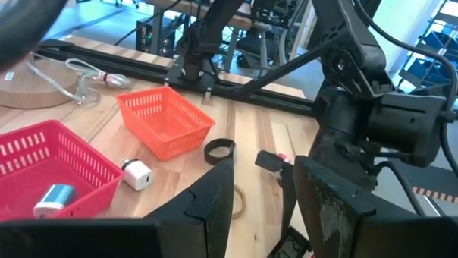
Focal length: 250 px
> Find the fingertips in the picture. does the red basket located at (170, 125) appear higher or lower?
higher
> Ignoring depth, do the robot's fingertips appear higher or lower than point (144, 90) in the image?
lower
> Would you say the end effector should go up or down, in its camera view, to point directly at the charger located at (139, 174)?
down
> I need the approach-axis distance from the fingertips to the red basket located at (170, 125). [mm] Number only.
368
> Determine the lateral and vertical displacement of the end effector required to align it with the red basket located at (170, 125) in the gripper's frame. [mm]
left by 160, down by 118
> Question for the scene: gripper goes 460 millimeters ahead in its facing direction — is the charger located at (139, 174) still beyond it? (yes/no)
no
